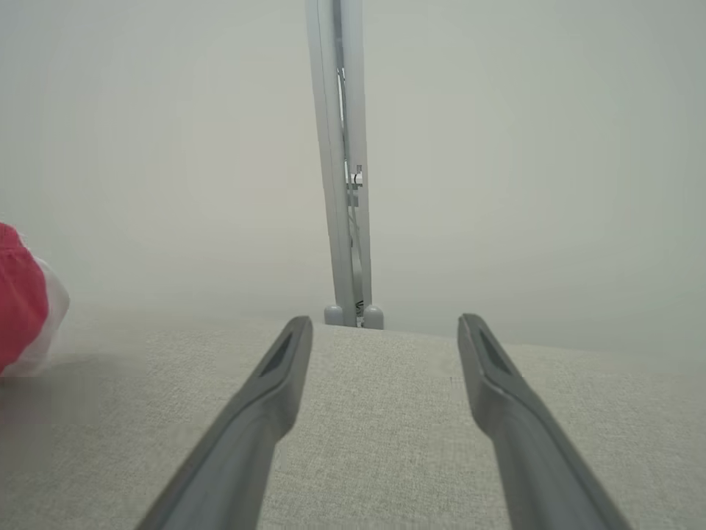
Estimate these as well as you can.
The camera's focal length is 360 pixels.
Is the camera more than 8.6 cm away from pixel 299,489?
Yes
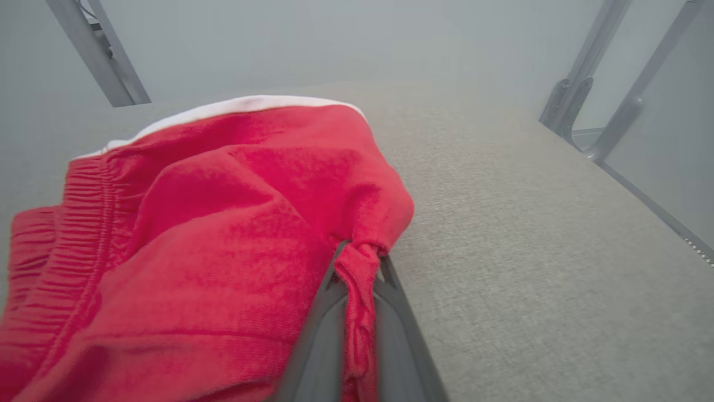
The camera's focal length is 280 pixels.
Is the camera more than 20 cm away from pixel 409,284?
No
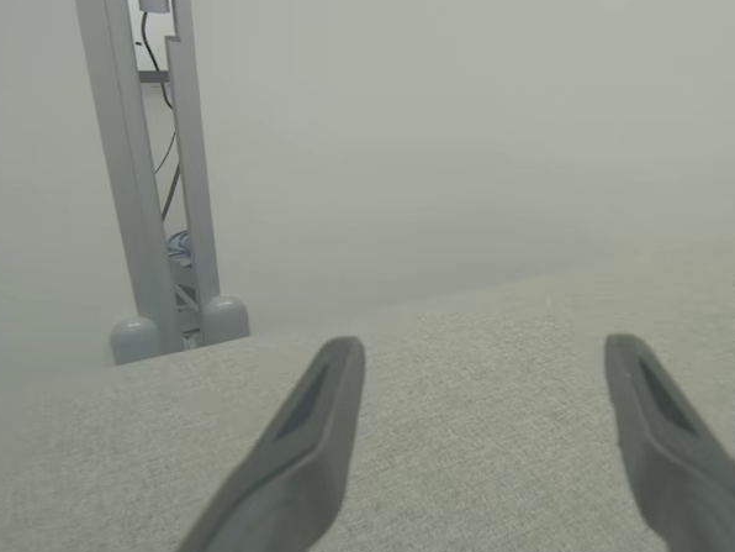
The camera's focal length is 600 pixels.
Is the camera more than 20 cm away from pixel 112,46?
Yes
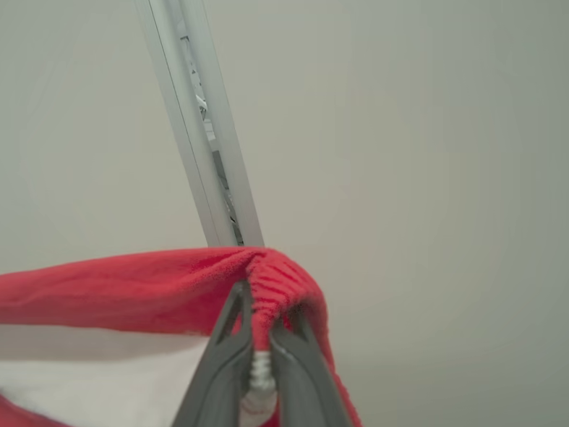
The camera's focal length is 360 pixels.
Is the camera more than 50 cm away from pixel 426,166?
No
